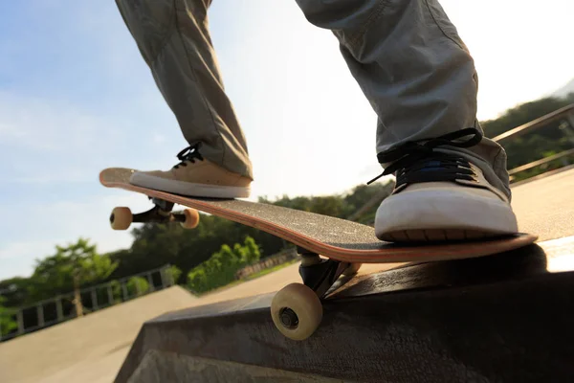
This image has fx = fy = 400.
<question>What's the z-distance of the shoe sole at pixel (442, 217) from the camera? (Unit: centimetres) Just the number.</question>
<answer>34.9</answer>
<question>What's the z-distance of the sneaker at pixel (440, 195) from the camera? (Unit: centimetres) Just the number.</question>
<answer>35.6</answer>
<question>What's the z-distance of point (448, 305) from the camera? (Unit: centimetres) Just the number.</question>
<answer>35.3</answer>
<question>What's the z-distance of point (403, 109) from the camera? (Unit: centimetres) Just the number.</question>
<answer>45.0</answer>
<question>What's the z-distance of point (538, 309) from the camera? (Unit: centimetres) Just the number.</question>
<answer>30.5</answer>
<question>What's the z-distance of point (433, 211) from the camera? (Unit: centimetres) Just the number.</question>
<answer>35.2</answer>
